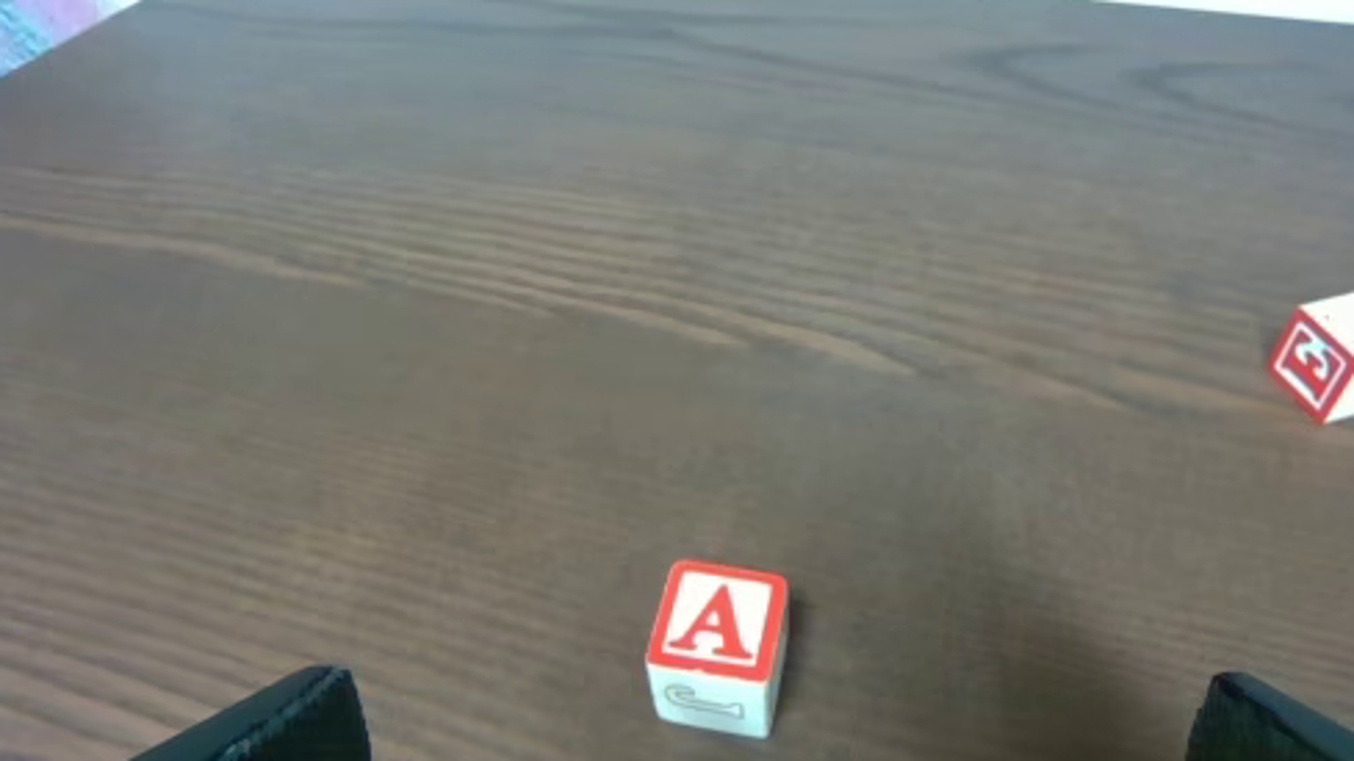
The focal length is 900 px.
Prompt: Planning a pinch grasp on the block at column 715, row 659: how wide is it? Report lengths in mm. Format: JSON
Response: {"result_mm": 32}

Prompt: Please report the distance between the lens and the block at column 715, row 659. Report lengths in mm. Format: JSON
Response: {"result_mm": 212}

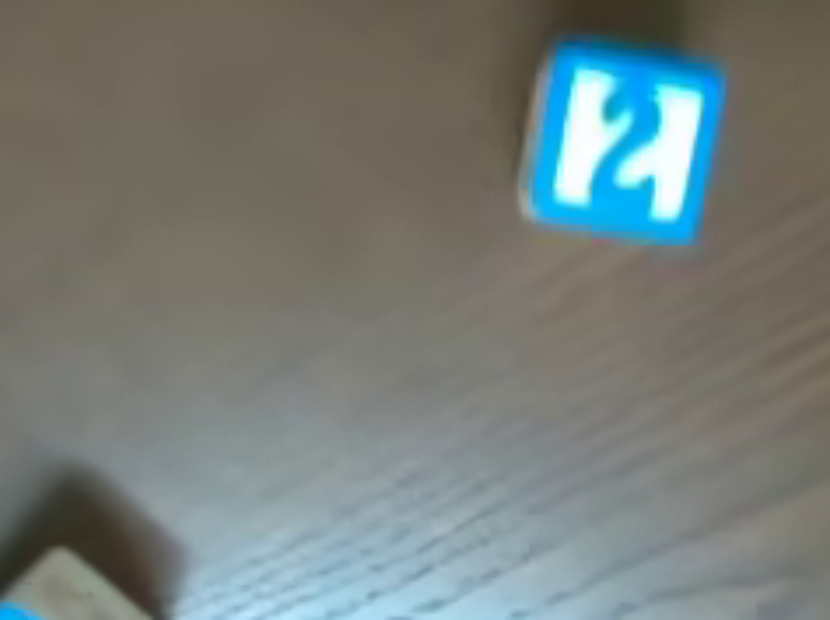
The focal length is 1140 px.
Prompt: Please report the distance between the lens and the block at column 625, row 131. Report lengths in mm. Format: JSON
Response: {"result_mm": 190}

